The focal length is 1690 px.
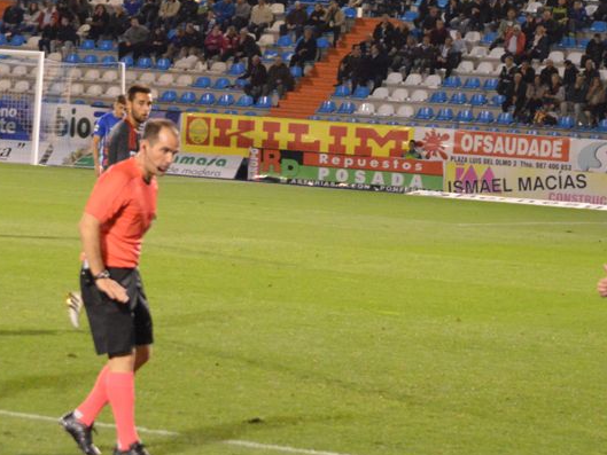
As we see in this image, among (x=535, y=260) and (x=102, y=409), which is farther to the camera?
(x=535, y=260)

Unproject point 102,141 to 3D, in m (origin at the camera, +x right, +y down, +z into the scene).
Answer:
(-1.89, -0.81, 15.81)

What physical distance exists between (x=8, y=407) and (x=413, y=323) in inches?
227

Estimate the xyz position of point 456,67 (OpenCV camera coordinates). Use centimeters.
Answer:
(381, -401, 4257)

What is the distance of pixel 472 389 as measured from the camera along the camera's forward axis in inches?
459

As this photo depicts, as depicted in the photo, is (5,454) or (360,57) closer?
(5,454)

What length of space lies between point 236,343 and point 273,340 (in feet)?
1.26

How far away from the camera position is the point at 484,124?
40288 millimetres

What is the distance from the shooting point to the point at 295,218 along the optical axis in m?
27.4

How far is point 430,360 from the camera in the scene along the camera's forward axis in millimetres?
12888

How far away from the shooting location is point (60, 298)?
1548 cm

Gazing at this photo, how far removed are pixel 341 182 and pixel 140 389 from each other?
27.6 meters

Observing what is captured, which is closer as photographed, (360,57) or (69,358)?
(69,358)

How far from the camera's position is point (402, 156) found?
37896mm

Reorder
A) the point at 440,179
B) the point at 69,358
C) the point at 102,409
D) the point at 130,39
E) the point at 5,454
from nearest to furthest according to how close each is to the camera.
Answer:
the point at 5,454, the point at 102,409, the point at 69,358, the point at 440,179, the point at 130,39

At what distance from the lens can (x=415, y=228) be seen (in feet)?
87.4

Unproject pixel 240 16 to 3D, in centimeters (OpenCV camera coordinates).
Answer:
(-168, -561, 4502)

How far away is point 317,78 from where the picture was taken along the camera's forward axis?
44.1 meters

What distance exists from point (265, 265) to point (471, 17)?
25.0 meters

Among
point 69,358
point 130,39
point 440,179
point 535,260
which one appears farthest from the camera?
point 130,39

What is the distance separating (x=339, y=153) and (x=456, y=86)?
17.4 feet

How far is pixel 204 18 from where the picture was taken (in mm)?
45621

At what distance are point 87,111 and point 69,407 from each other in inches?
1211
